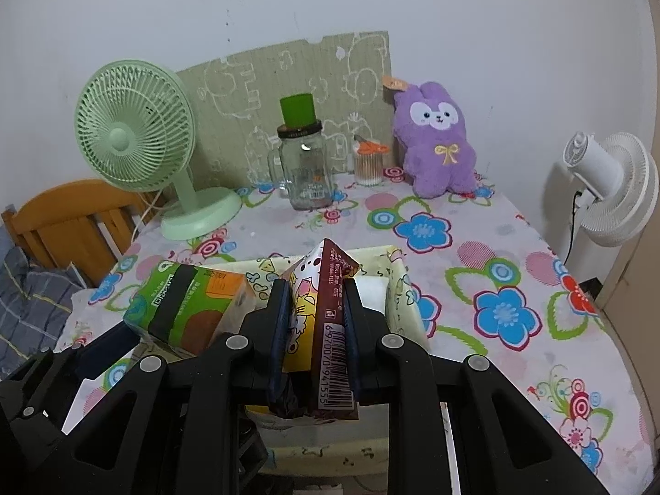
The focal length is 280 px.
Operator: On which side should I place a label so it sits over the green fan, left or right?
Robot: left
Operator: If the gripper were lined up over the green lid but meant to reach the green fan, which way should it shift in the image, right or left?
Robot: left
